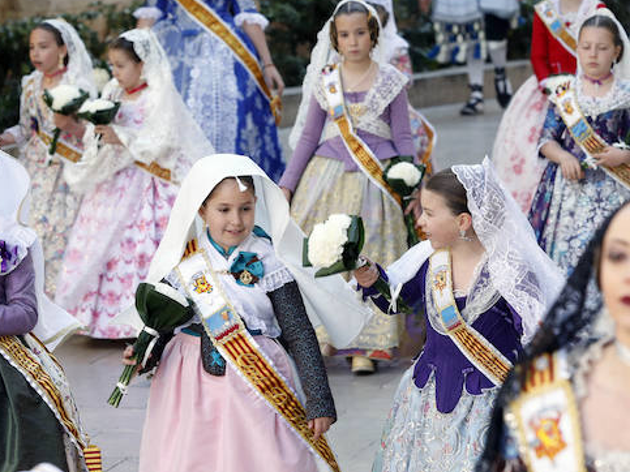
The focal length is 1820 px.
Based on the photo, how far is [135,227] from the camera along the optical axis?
367 inches

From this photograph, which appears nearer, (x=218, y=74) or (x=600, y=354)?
(x=600, y=354)

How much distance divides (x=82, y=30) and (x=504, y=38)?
389cm

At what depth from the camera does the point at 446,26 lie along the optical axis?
1618cm

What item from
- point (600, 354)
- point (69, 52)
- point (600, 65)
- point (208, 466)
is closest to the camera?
point (600, 354)

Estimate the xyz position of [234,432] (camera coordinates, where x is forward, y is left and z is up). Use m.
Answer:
(5.31, 0.24, -0.57)

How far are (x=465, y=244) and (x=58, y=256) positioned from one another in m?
4.44

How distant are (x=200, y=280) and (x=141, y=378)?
3.24m

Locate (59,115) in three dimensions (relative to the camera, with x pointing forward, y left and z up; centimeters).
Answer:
(959, 135, 64)

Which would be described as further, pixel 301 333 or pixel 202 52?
pixel 202 52

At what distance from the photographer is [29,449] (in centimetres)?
540

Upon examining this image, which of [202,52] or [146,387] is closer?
[146,387]

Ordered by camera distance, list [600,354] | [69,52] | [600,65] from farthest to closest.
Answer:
[69,52] → [600,65] → [600,354]

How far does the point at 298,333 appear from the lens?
17.8 feet

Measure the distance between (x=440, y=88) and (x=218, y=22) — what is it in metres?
6.15

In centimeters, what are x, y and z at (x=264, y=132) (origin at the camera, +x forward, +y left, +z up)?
(1114, 31, 63)

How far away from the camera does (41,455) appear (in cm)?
544

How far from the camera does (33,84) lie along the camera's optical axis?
9.88m

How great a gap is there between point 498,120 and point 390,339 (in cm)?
735

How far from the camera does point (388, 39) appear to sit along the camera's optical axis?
9.12 m

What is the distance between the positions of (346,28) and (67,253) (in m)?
2.00

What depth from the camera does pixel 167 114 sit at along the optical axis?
367 inches

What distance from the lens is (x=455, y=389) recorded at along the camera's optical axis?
5.44 metres
